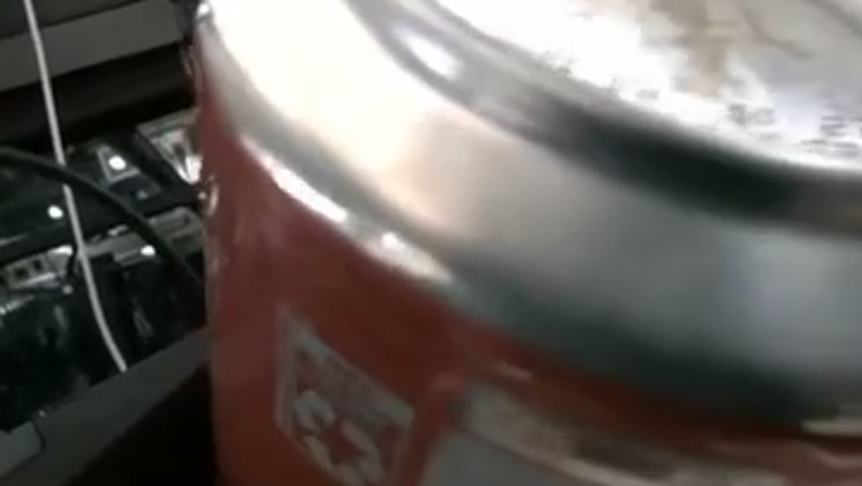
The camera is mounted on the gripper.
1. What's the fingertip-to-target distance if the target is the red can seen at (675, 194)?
~0.060 metres
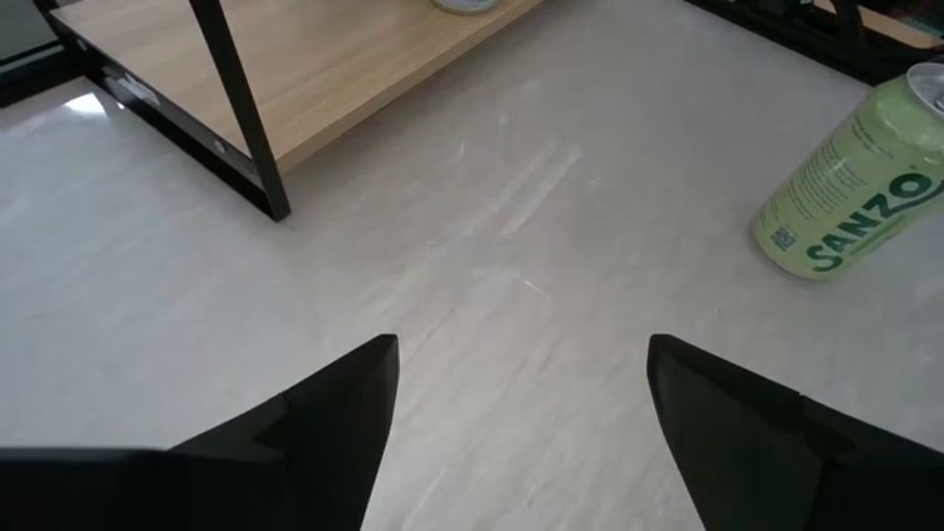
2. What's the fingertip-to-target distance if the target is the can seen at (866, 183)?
~0.244 metres
